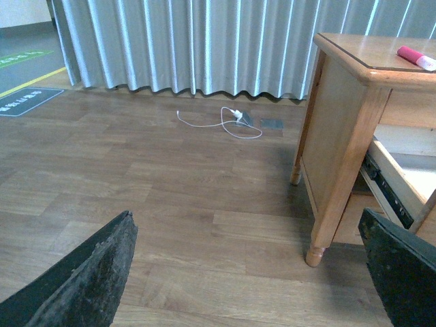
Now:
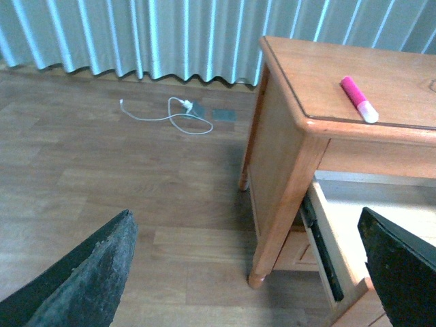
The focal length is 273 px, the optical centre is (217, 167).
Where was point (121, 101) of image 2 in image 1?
[177, 112]
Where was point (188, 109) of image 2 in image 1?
[238, 118]
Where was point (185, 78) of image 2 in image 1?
[234, 94]
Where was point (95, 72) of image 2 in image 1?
[154, 90]
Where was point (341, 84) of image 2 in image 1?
[398, 53]
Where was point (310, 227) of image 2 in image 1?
[373, 179]
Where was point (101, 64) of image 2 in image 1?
[160, 83]
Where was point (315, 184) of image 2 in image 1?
[376, 141]
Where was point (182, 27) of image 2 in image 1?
[233, 47]
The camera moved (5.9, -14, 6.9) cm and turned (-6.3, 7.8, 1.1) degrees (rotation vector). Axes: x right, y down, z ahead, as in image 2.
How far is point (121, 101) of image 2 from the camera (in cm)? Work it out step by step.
Match in image 1: (177, 112)
Lens distortion: small
Without the rotation = (177, 112) rotated by (6.3, -7.8, -1.1) degrees = (135, 79)
Shift in y = 79 - 101 = -22 px
Pixels from centre = 79 - 167 = -88 px
Depth = (focal length × move down - pixels from centre × move ahead) / shift = (273 × (-14) - (-88) × 6.9) / (-22) = (-3822 - (-607.2)) / (-22) = -3214.8 / (-22) = 146.1 cm
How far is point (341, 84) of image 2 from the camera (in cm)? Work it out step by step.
Match in image 1: (398, 53)
Lens distortion: small
Without the rotation = (398, 53) rotated by (6.3, -7.8, -1.1) degrees = (354, 23)
Shift in y = 23 - 84 = -61 px
Pixels from centre = 23 - 167 = -144 px
Depth = (focal length × move down - pixels from centre × move ahead) / shift = (273 × (-14) - (-144) × 6.9) / (-61) = (-3822 - (-993.6)) / (-61) = -2828.4 / (-61) = 46.4 cm
